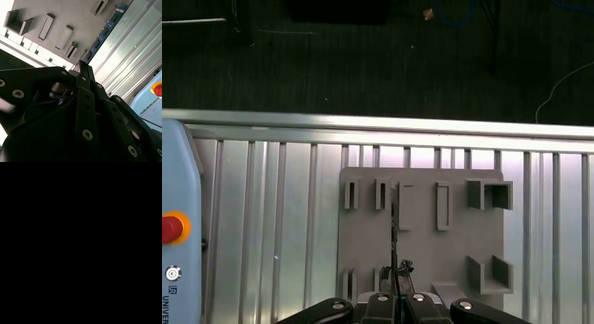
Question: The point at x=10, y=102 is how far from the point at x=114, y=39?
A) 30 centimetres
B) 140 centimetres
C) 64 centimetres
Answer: A)

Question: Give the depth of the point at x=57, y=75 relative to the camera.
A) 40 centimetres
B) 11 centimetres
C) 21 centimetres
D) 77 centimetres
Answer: B)

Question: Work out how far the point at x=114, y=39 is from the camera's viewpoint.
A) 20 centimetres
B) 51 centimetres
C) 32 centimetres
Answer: C)

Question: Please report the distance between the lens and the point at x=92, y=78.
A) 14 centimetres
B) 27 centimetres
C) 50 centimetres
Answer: A)

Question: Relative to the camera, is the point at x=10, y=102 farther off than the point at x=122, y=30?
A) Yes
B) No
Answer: B)

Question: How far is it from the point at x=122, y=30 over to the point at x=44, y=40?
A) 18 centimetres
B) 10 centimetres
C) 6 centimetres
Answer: A)

